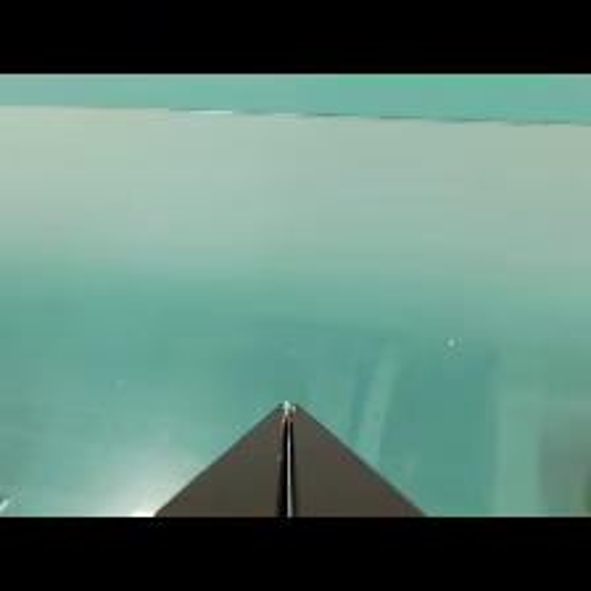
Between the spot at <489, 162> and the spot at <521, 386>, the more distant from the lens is the spot at <489, 162>.
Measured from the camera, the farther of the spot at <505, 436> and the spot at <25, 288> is the spot at <25, 288>.
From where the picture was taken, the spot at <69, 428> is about 529 millimetres away.
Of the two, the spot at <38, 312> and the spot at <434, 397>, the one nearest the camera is the spot at <434, 397>.
